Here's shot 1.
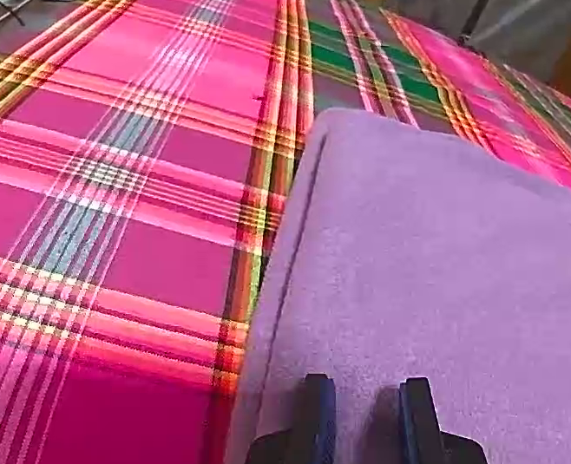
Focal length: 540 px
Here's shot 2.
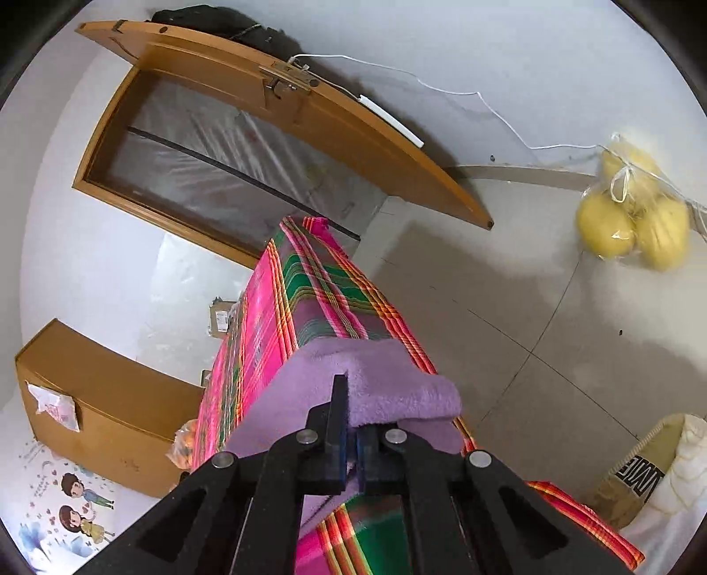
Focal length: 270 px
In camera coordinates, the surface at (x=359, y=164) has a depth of 130cm.
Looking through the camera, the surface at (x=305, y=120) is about 94cm away.
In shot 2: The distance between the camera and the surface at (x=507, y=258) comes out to 84cm.
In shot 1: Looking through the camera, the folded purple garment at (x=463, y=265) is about 17cm away.
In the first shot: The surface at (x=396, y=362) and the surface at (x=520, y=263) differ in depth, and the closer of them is the surface at (x=396, y=362).
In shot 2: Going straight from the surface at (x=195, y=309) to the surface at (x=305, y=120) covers 123cm.
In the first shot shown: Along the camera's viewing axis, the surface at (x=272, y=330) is 15cm out.
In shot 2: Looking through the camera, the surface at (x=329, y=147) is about 126cm away.
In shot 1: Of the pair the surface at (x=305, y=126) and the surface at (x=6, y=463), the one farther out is the surface at (x=305, y=126).
